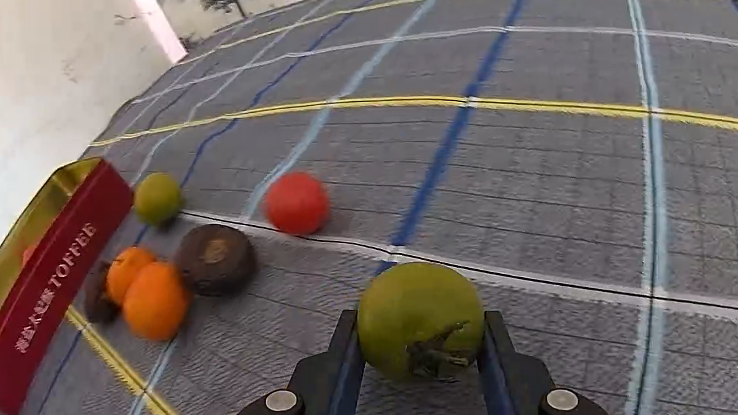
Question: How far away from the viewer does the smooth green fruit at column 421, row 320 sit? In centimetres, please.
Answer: 10.2 centimetres

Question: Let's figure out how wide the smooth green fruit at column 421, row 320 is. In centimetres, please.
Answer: 3.4 centimetres

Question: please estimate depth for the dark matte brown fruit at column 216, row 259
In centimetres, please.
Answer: 17.1 centimetres

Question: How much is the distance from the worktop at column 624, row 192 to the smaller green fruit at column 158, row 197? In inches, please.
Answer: 10.4 inches

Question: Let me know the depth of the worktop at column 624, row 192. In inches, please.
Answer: 6.1 inches

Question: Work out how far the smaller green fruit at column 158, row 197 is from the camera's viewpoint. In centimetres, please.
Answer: 22.7 centimetres

